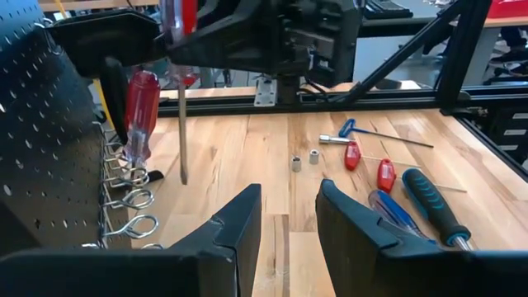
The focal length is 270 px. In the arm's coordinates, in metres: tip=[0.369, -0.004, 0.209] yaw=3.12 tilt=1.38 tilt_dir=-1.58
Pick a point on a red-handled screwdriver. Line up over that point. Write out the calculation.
Red-handled screwdriver: at (141, 107)
Where the gripper would land: below the picture
Error right in the picture ≈ -0.130 m
Error up in the picture ≈ 0.156 m
Picture right, in the arm's axes = (cos(yaw), sin(yaw)) = (cos(3.12), sin(3.12)) = (-1.000, 0.022)
Picture up, in the arm's axes = (-sin(yaw), cos(yaw)) = (-0.022, -1.000)
Move = error right * picture right + error up * picture up = -0.130 * (-1.000, 0.022) + 0.156 * (-0.022, -1.000) = (0.127, -0.159) m
Goal = tip + move = (0.369, -0.004) + (0.127, -0.159) = (0.496, -0.163) m
Length of the move = sqrt(0.127^2 + (-0.159)^2) = 0.203 m
Lined up to begin with (within 0.02 m)? 0.203 >= 0.02, so no
